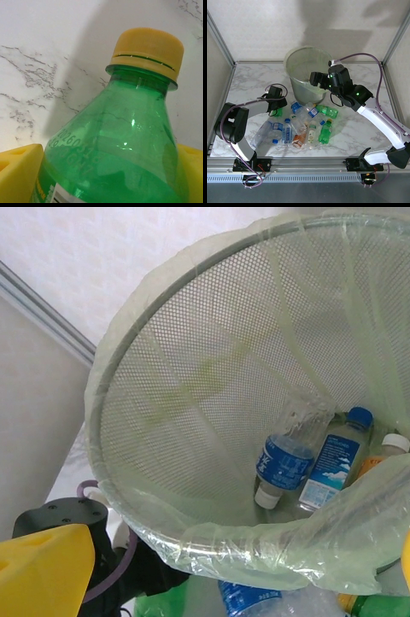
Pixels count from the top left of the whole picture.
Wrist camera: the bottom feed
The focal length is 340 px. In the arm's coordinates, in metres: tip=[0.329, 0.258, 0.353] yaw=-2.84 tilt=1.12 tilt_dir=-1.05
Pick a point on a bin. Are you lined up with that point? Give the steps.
Bin: pixel (213, 378)
Going straight down, the gripper lands at: (303, 579)
Gap right in the image ≈ -0.107 m
Gap up in the image ≈ 0.224 m
Image right, in the arm's axes = (cos(yaw), sin(yaw)) = (cos(-2.84), sin(-2.84)) = (-0.955, -0.297)
Image up, in the arm's axes = (-sin(yaw), cos(yaw)) = (0.297, -0.955)
Move = gap right × image right + gap up × image up = -0.107 × (-0.955, -0.297) + 0.224 × (0.297, -0.955) = (0.169, -0.182) m
New position = tip + move = (0.329, 0.258) + (0.169, -0.182) = (0.498, 0.076) m
Length of the move = √(0.169² + (-0.182)²) = 0.248 m
Lined up (within 0.02 m)? 0.248 ≥ 0.02, so no
